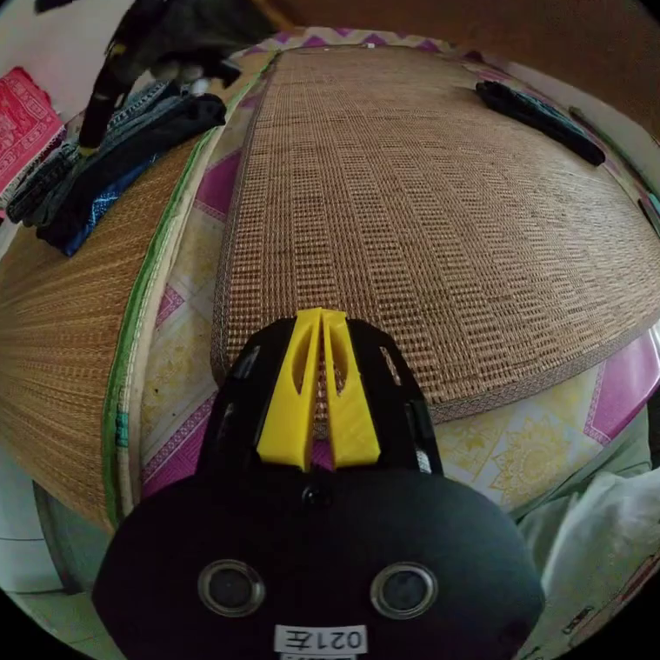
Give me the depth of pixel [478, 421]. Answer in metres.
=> The camera is 0.156 m from pixel [478, 421].
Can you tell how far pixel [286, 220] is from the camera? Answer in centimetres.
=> About 22.7 cm.
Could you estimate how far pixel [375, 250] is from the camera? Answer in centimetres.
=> 21.1 cm or so.
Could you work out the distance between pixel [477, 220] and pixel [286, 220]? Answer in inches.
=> approx 8.1 in
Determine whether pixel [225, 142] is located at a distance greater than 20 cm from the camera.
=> yep
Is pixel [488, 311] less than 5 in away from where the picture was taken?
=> nope
